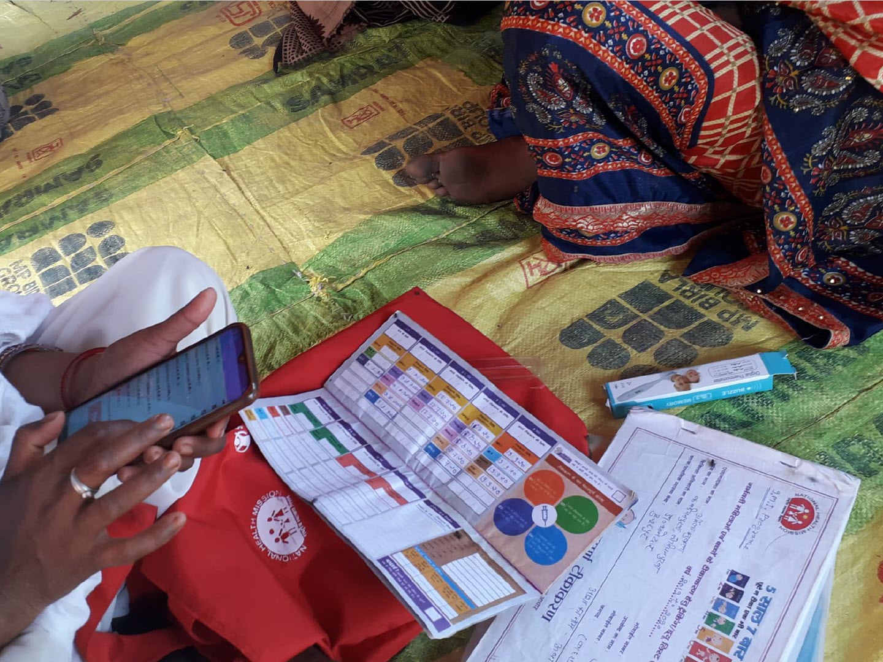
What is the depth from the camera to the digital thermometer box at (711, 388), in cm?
91.6
